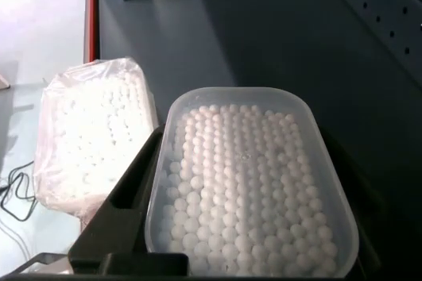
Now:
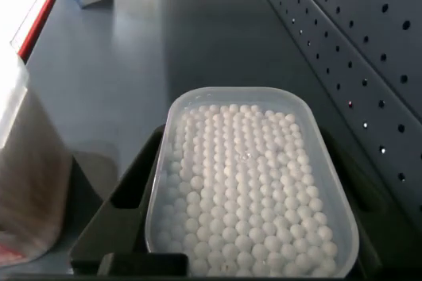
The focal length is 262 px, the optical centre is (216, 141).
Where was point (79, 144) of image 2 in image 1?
hidden
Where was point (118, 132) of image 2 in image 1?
hidden
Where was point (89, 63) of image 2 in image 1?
[151, 56]
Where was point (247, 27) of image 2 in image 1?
out of view
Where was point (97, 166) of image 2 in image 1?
hidden
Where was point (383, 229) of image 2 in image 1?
on the gripper
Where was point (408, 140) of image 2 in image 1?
out of view
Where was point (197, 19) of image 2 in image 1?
out of view
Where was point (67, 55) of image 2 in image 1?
[129, 51]
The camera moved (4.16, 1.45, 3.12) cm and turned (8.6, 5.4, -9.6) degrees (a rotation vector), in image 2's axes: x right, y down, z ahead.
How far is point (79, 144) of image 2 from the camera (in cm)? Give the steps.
In image 1: hidden, so can't triangulate
Depth by eye ≈ 20.3 cm
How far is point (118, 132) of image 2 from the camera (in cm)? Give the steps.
In image 1: hidden, so can't triangulate
Depth by eye ≈ 21.3 cm
